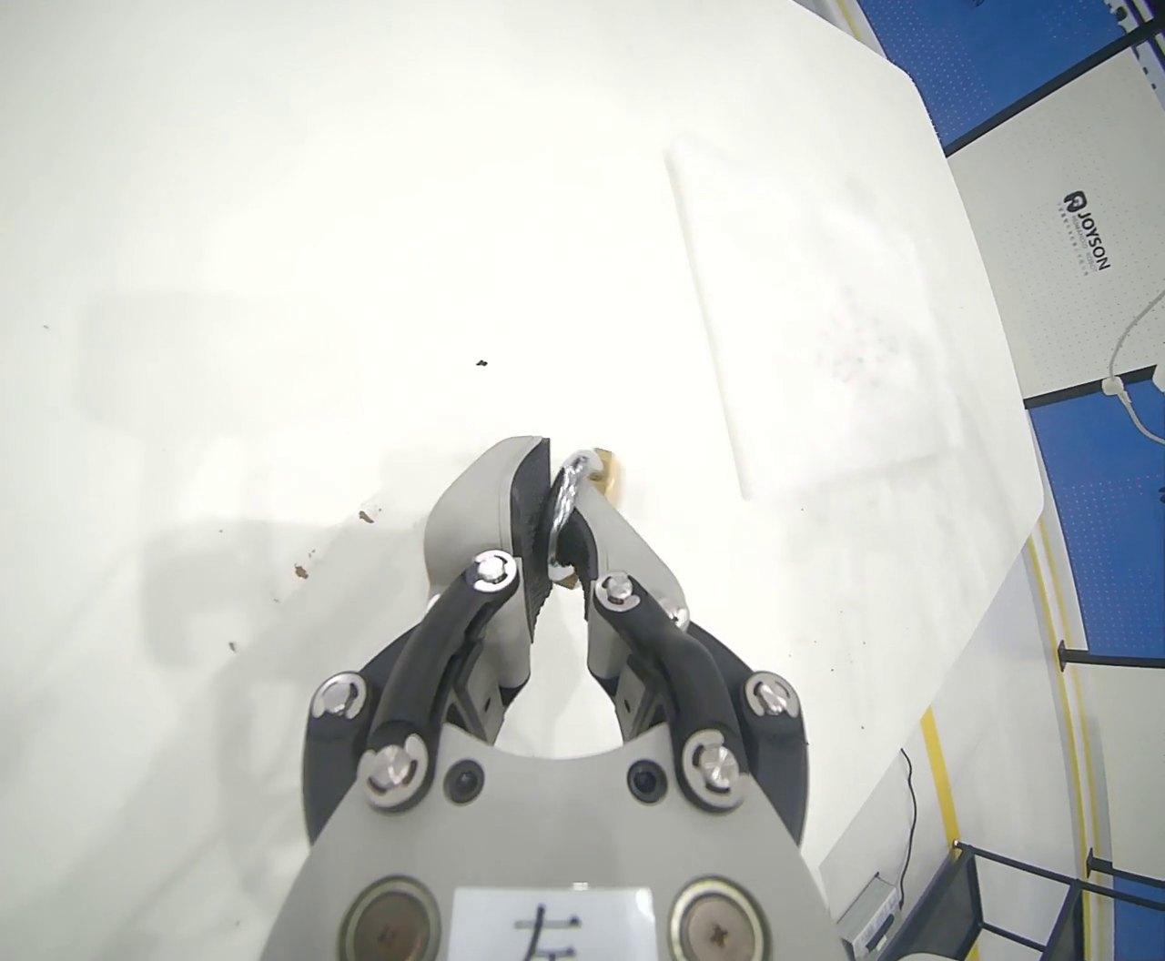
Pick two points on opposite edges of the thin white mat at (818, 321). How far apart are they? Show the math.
True span ~ 20.5 cm
Opposite edges: (787, 182), (854, 475)
Apparent span = sqrt((854 - 787)**2 + (475 - 182)**2) = 301 px
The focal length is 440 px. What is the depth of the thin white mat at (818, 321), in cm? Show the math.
Distance from the camera = focal length * true span / apparent span = 440 * 20.5 / 301 = 30.0 cm
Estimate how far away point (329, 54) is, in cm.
14.7
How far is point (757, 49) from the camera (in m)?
0.302
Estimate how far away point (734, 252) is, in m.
0.248
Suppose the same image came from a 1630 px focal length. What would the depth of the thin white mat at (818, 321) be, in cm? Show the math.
Distance from the camera = focal length * true span / apparent span = 1630 * 20.5 / 301 = 111.0 cm
